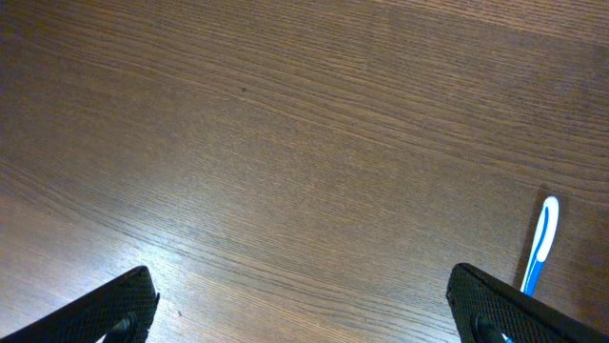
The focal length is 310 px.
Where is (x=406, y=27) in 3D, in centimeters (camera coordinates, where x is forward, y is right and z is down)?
(23.8, 7.8, -11.2)

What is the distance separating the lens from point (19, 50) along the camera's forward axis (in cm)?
31.9

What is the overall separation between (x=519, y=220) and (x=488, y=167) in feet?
0.16

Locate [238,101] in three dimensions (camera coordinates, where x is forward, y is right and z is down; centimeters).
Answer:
(27.6, -6.0, -6.3)

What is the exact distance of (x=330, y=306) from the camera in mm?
287

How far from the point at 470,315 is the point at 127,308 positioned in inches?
3.64

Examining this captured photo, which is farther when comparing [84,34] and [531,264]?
[84,34]

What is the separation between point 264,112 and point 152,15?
0.14 m

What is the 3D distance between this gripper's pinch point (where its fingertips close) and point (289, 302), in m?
0.22

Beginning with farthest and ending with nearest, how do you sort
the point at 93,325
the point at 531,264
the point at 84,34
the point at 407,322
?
1. the point at 84,34
2. the point at 407,322
3. the point at 531,264
4. the point at 93,325

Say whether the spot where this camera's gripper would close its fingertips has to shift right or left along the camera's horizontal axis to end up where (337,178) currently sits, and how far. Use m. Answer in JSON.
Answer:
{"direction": "right", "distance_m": 0.028}

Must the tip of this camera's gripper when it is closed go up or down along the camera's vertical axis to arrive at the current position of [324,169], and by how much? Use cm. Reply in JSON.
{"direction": "up", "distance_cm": 3.7}

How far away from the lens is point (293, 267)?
0.29m

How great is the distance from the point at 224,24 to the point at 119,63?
115 millimetres

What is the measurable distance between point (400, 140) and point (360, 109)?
0.04m

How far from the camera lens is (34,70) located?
0.32 m

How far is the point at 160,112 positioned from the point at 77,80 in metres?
0.10

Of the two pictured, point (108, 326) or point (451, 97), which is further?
point (451, 97)

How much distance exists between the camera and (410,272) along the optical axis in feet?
0.87

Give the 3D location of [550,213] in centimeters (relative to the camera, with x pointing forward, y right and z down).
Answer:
(22.9, 18.4, 3.1)

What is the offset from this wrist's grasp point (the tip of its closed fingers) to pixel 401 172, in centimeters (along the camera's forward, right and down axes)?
(16.0, 8.0, -3.3)

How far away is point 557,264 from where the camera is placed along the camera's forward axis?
0.24m

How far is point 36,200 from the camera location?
345mm

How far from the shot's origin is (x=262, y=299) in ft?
0.99

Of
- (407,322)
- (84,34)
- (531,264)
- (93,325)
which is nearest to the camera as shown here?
(93,325)

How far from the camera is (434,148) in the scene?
0.25 m

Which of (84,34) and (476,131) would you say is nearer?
(476,131)
